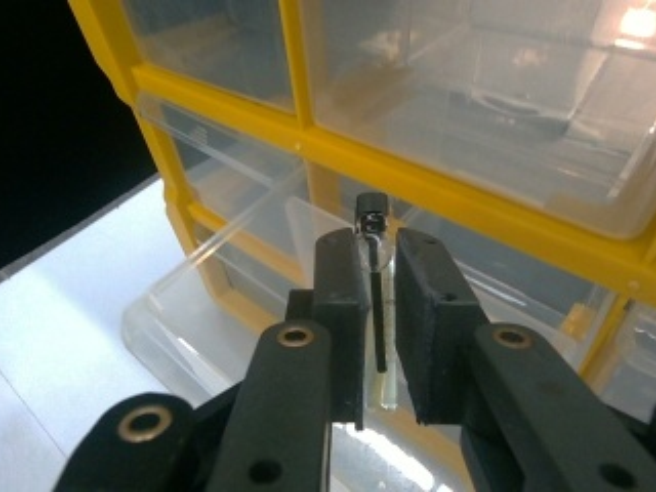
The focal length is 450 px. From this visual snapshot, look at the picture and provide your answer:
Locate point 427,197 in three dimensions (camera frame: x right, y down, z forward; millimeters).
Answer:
(33, -16, 148)

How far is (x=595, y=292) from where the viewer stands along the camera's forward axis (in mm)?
131

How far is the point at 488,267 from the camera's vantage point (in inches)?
6.46

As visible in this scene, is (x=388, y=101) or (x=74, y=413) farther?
(x=74, y=413)

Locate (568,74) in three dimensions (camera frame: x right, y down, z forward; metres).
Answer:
(0.059, -0.042, 0.107)

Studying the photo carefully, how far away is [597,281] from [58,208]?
3.374 ft

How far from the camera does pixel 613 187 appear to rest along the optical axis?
0.367ft

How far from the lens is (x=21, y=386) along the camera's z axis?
352mm

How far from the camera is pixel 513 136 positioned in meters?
0.124

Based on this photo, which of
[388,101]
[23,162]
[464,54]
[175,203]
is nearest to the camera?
[464,54]

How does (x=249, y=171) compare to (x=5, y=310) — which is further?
(x=5, y=310)

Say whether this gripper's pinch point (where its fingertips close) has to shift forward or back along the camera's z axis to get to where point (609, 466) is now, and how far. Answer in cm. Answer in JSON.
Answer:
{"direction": "back", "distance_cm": 6.4}

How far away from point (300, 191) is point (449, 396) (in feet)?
0.396

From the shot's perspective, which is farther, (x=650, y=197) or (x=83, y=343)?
(x=83, y=343)

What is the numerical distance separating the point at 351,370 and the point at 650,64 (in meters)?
0.092

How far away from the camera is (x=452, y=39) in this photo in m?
0.121

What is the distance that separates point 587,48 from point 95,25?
217 millimetres

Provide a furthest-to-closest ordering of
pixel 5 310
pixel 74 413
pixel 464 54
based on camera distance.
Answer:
pixel 5 310 → pixel 74 413 → pixel 464 54

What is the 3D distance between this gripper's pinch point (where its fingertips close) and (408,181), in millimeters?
49

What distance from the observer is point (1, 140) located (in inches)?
31.59

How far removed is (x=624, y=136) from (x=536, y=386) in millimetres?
77

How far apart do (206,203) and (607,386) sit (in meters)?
0.237

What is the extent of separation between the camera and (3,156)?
818 mm

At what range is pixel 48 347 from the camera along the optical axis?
0.376 meters

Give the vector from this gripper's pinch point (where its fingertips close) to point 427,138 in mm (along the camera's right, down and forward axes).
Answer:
(21, -41, 30)

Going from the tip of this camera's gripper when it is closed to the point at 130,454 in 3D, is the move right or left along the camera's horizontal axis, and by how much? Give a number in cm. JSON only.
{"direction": "left", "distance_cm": 3.4}

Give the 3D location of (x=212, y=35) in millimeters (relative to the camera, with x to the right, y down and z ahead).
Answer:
(-48, -87, 185)
